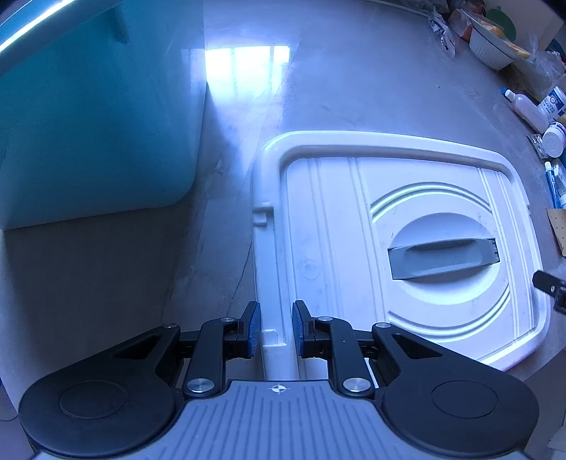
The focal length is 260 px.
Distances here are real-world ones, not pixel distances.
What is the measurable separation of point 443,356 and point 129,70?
0.484ft

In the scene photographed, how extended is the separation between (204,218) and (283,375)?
11.7cm

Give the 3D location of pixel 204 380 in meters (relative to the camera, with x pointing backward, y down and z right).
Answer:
(-0.062, 0.036, -0.020)

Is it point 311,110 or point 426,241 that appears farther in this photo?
point 311,110

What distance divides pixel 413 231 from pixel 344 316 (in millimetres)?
84

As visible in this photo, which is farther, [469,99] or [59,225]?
[469,99]

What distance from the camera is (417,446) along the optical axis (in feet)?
0.122

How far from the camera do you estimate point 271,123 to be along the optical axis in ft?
0.693

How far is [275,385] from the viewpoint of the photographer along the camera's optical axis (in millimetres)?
61

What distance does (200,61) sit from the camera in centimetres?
17.4

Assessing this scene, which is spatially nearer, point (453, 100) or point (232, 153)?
point (232, 153)

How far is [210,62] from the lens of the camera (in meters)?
0.233

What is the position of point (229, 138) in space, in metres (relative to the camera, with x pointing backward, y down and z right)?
(-0.203, -0.086, -0.042)

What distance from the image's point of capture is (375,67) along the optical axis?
25.7 centimetres

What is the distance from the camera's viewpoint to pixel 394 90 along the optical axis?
0.246m

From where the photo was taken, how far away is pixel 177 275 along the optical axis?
16.9 cm

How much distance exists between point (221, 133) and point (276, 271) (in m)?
0.125

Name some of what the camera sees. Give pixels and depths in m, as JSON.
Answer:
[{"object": "teal bin", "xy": [95, 116], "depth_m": 0.078}, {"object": "grey handle", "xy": [442, 258], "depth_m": 0.177}, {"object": "grey table", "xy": [336, 81], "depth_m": 0.238}]
